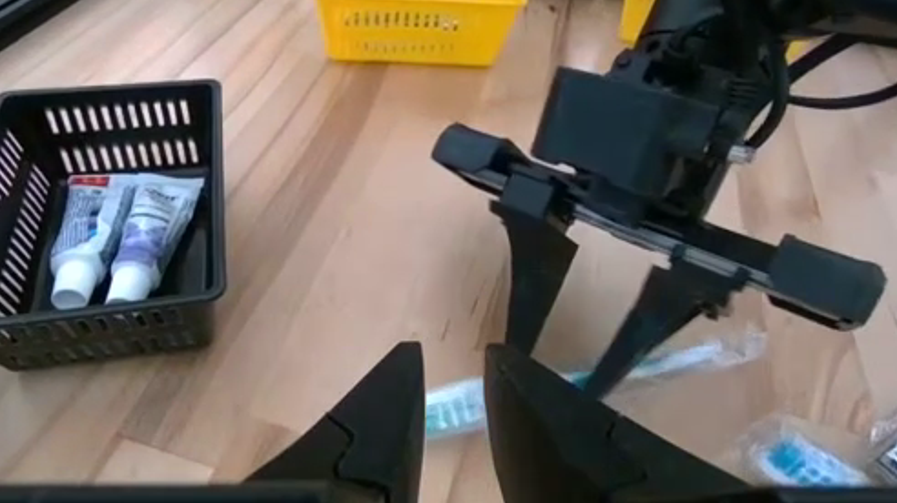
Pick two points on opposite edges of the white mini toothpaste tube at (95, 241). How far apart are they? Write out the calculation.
Physical span: about 2.9 cm
Edges: (59, 233), (116, 247)
Apparent span = sqrt((116 - 59)^2 + (247 - 233)^2) = 59 px
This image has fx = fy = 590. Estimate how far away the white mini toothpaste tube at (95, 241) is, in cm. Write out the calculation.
Depth = focal length * physical span / apparent span = 590 * 2.9 / 59 = 29.0 cm
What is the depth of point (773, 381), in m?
0.28
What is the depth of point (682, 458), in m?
0.06
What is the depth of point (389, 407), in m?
0.08
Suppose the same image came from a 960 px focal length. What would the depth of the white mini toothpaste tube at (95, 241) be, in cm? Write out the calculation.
Depth = focal length * physical span / apparent span = 960 * 2.9 / 59 = 47.2 cm
